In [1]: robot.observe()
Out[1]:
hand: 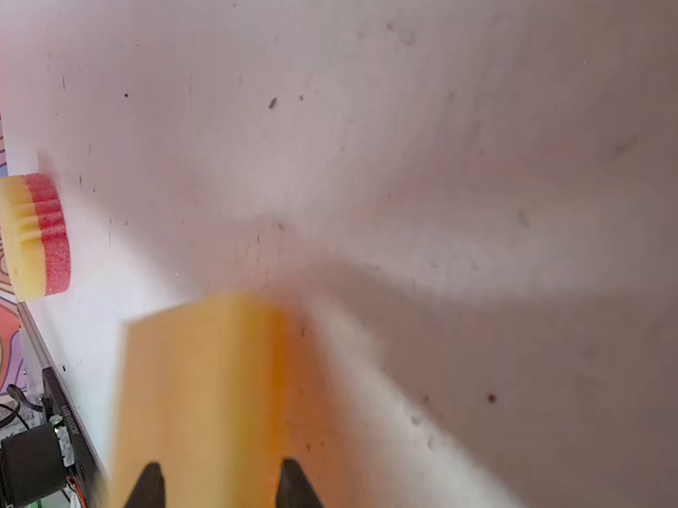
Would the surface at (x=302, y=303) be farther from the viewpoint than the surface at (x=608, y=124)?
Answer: Yes
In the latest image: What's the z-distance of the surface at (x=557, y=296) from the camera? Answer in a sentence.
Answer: The surface at (x=557, y=296) sits 89 millimeters from the camera.
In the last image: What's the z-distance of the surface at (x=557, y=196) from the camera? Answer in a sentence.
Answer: The scene depth at the surface at (x=557, y=196) is 86 millimeters.
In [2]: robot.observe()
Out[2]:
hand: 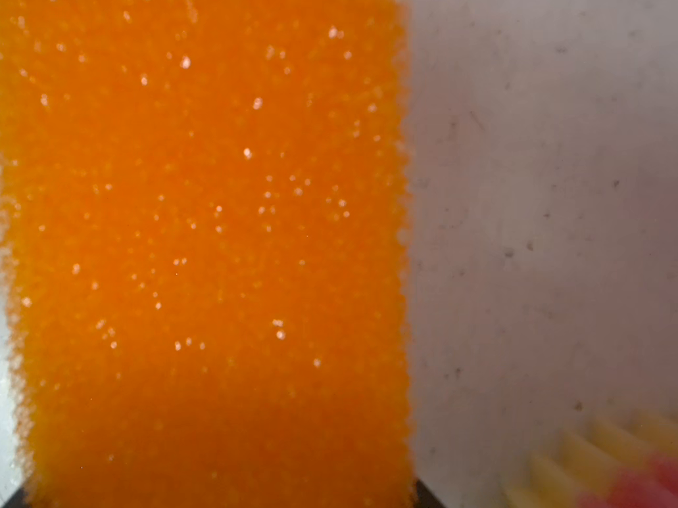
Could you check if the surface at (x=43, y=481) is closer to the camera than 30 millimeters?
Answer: No
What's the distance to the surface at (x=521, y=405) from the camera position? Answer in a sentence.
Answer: The range from the camera to the surface at (x=521, y=405) is 151 millimeters.
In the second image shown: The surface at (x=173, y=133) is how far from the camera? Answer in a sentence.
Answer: The depth of the surface at (x=173, y=133) is 61 millimeters.
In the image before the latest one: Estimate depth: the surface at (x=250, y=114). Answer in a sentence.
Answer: The surface at (x=250, y=114) sits 132 millimeters from the camera.
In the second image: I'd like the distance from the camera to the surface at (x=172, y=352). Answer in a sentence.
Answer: The camera is separated from the surface at (x=172, y=352) by 67 millimeters.
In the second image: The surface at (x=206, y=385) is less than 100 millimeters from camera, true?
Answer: Yes
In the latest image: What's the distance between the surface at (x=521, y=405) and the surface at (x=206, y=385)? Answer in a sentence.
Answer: As the crow flies, the surface at (x=521, y=405) to the surface at (x=206, y=385) is 110 millimeters.
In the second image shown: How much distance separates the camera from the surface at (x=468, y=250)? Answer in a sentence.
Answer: Relative to the camera, the surface at (x=468, y=250) sits at a depth of 147 millimeters.
